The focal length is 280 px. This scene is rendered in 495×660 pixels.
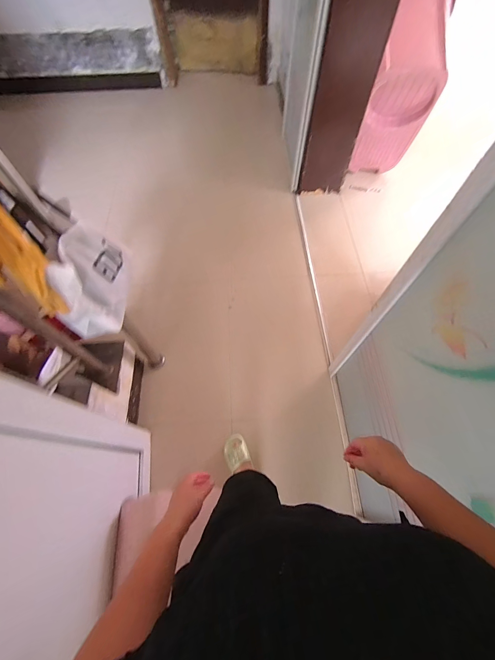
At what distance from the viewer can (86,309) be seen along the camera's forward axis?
2.169ft

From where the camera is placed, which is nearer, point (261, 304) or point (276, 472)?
point (276, 472)

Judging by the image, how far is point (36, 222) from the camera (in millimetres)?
611

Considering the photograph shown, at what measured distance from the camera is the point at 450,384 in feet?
1.84

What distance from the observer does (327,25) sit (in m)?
1.30

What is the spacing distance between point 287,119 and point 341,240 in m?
1.15

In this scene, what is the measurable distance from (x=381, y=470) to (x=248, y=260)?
1561mm

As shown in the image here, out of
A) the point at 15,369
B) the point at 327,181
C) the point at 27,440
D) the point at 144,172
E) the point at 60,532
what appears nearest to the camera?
the point at 27,440

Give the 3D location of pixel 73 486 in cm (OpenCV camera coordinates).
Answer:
(-46.3, 41.7, 74.3)

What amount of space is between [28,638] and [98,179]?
2.32 m

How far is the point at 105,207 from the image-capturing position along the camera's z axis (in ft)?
6.23

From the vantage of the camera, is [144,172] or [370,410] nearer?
[370,410]

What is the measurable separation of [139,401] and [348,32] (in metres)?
2.01

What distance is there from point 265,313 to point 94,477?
1087mm

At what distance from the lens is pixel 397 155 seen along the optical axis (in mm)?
1976

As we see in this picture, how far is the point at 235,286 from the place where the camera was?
171.8 centimetres

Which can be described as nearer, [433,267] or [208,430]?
[433,267]

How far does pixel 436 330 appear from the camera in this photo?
60.5cm

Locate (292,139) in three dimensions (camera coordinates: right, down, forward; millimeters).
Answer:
(354, -1479, 2172)

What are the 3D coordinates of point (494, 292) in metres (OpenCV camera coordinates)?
(0.409, -0.063, 0.463)

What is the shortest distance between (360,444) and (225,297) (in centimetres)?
128.0

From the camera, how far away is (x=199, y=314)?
1624 mm

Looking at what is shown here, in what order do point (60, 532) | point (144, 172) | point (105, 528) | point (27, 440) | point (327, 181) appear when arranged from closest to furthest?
point (27, 440), point (60, 532), point (105, 528), point (327, 181), point (144, 172)
